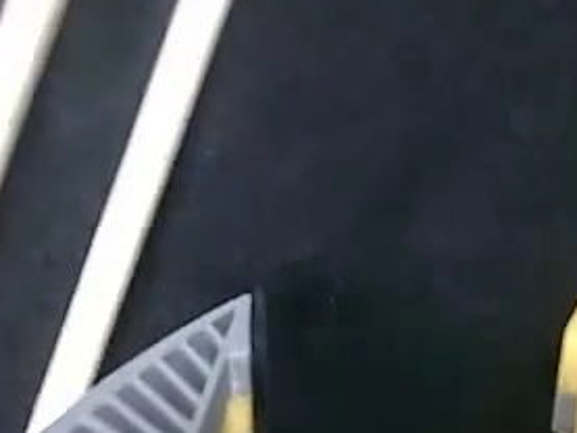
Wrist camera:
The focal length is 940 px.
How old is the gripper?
The photo can't show how old the gripper is, so I can't tell.
Guess how far the point at pixel (153, 142) is from the lens. Round it.
Approx. 13 centimetres.
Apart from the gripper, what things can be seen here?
Two pale, straight strips or sticks and a dark surface are in view.
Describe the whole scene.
A dark surface fills most of the view, with two pale, straight strips slanting across the left side. A grey, ribbed gripper finger with a yellow part comes in from the bottom, and part of another finger shows at the right edge. The rest of the dark surface looks empty.
Any idea how far the point at pixel (153, 142) is from the spot at pixel (486, 36)? Round it.
Approx. 5 centimetres.
